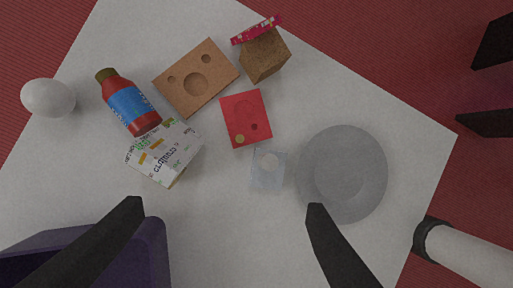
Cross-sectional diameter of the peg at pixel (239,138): 0.6 inches
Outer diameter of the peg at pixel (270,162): 1.1 inches
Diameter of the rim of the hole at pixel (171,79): 0.5 inches
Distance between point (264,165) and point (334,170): 6.1 inches
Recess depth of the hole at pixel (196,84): 0.3 inches
